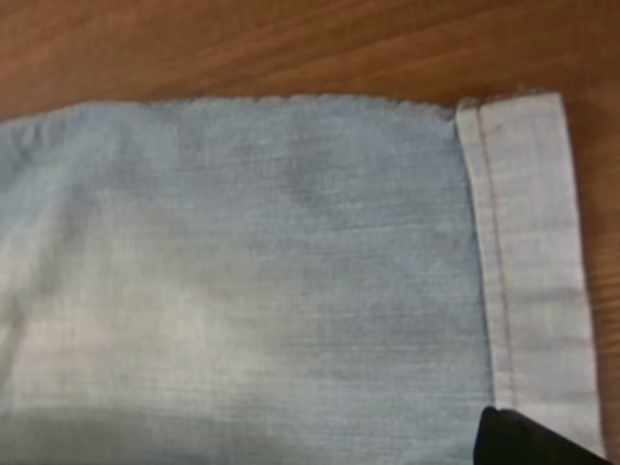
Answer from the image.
Question: How far apart sideways are the gripper tips and the denim shorts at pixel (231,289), and in what direction? Answer in a sentence.
Answer: For the fingers to line up with the denim shorts, the hand should shift 0.6 cm to the left.

Question: Moving forward 7.3 cm along where it's aimed, does the hand stay short of the denim shorts?
Answer: Yes.

